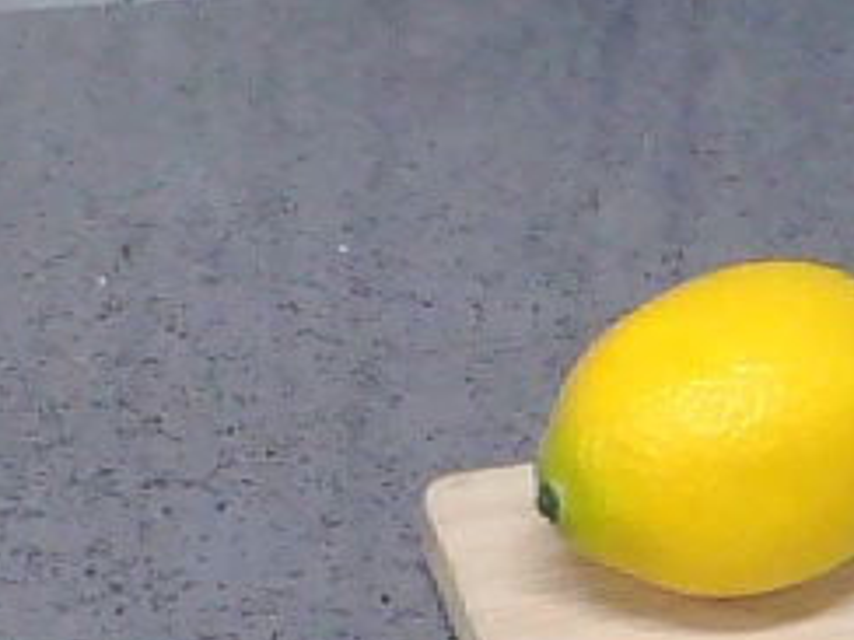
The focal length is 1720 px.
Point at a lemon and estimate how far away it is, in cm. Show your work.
Location: (740, 435)
Opposite edges: (692, 592), (801, 264)
Span in the image = sqrt((801 - 692)^2 + (592 - 264)^2) = 346 px
Physical span: about 7.1 cm
Distance = focal length * physical span / span in the image = 1720 * 7.1 / 346 = 35.3 cm
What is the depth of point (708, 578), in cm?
35.0
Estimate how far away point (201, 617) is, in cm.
39.7
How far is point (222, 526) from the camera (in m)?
0.422
